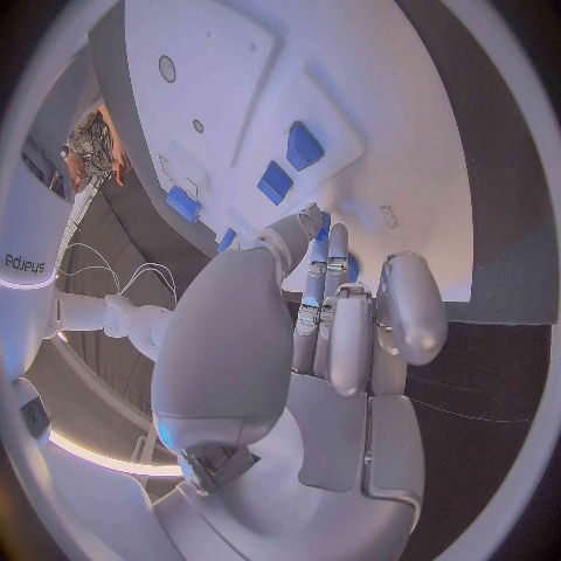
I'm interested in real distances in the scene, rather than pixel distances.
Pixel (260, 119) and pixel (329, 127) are 5 cm apart.
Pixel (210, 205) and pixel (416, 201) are 27 cm apart.
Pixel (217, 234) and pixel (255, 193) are 20 cm apart.
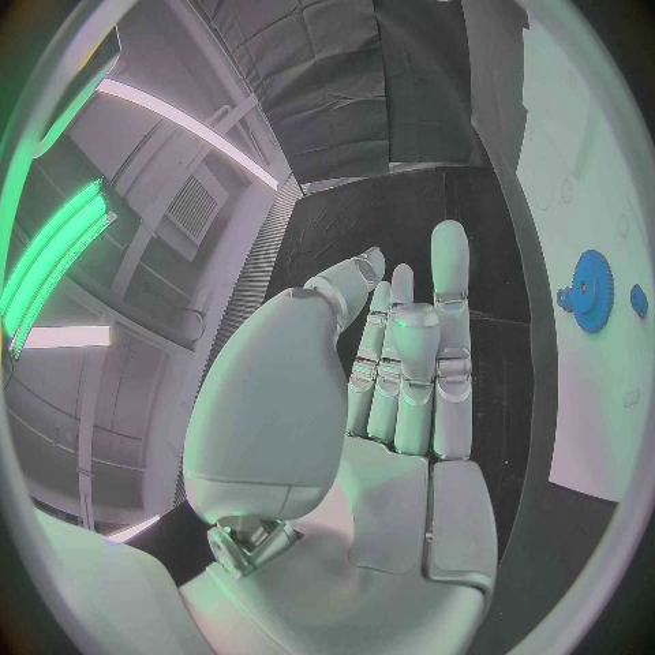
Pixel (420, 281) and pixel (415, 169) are 73 cm apart.
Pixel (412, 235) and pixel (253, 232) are 138 cm apart.
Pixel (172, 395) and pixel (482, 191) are 255 cm apart.
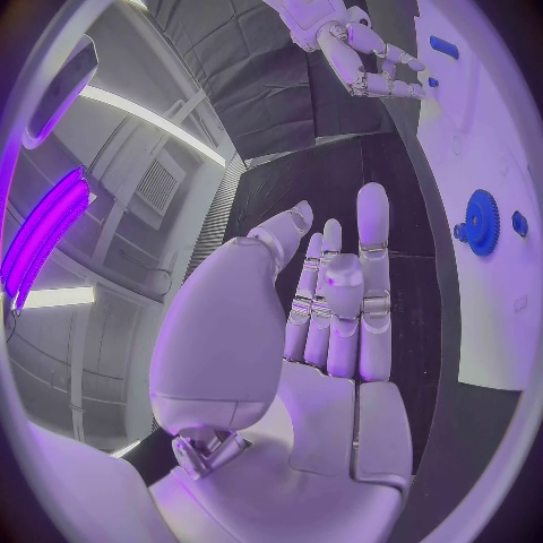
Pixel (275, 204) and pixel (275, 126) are 59 cm apart.
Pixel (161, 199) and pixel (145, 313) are 109 cm apart.
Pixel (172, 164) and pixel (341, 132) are 197 cm apart.
